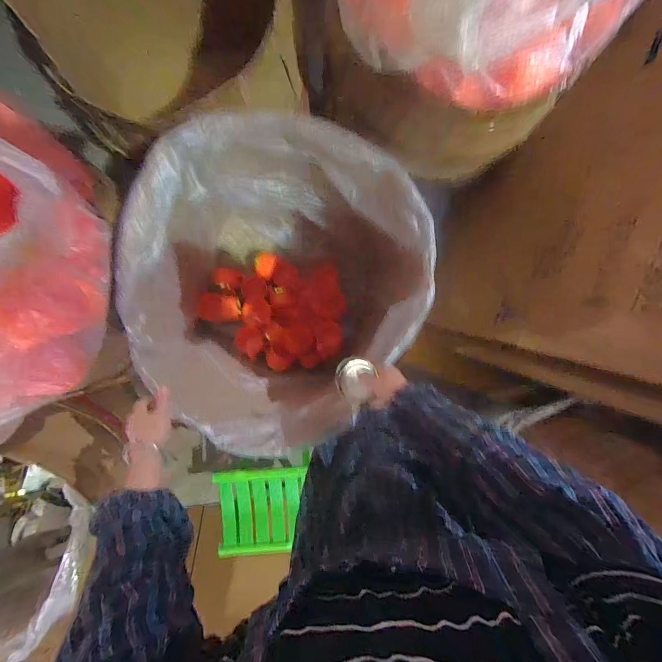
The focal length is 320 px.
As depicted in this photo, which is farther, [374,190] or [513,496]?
[374,190]

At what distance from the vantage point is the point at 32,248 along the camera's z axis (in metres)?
0.432

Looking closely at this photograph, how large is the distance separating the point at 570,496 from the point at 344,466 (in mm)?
429

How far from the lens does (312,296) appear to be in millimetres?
1129

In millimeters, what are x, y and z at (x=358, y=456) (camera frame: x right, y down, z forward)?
(56, 257, 655)

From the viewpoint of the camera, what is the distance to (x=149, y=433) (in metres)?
0.530

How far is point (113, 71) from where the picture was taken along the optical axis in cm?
100.5

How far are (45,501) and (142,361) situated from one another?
76.9 centimetres

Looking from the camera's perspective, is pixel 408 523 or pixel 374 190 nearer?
pixel 408 523

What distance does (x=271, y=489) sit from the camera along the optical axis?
0.948 meters

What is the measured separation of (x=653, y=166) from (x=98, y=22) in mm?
1546

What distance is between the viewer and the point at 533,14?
1.894 feet

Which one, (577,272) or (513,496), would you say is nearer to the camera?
(513,496)

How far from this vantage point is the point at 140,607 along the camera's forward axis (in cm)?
28.9

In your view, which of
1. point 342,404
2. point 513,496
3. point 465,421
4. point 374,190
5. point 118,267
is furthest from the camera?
point 342,404

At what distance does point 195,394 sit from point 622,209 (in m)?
1.137

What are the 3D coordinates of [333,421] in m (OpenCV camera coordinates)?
(0.006, 0.219, 0.772)

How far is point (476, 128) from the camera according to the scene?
2.514ft

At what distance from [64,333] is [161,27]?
1.154 m

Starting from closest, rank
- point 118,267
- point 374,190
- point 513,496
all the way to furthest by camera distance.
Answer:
point 513,496 < point 118,267 < point 374,190

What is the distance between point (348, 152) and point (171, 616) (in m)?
0.723

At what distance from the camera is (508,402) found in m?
1.286

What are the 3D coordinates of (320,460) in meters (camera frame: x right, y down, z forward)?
(-0.025, 0.284, 0.700)
